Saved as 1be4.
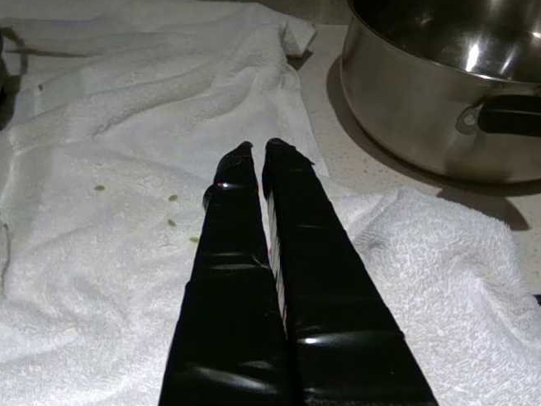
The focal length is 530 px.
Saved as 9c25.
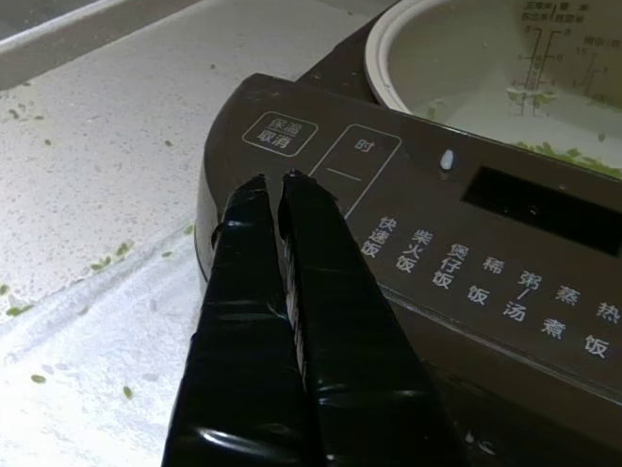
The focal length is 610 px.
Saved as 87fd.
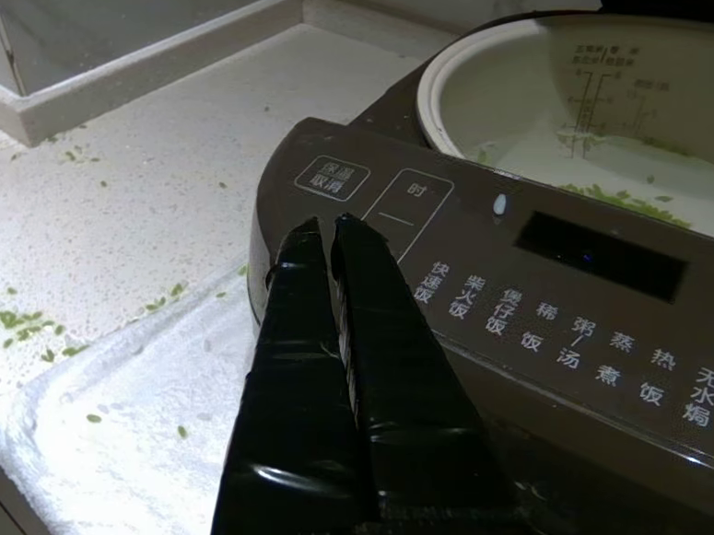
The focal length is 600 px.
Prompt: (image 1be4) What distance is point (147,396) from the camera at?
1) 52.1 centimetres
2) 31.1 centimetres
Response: 2) 31.1 centimetres

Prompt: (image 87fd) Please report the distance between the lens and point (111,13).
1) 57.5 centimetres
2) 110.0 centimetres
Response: 1) 57.5 centimetres

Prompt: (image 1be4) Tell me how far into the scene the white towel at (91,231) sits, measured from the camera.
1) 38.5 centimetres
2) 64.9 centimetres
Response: 1) 38.5 centimetres

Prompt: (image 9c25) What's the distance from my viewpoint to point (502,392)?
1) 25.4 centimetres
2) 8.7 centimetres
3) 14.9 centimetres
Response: 3) 14.9 centimetres

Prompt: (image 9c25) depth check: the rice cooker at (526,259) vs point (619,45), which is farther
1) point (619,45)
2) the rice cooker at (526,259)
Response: 1) point (619,45)

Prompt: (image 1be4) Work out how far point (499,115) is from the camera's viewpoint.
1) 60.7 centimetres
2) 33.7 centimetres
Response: 2) 33.7 centimetres

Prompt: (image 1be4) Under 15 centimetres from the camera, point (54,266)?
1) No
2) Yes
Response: 1) No

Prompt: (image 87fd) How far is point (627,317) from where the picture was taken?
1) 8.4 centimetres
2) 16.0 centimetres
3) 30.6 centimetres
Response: 2) 16.0 centimetres

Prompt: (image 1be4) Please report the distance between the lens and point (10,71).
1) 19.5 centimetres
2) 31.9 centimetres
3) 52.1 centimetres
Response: 3) 52.1 centimetres

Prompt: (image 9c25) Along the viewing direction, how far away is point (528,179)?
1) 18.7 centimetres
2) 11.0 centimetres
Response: 1) 18.7 centimetres

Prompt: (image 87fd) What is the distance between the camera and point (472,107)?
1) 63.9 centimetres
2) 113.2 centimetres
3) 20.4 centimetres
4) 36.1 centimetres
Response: 4) 36.1 centimetres

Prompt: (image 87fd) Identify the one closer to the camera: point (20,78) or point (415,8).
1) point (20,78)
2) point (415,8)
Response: 1) point (20,78)

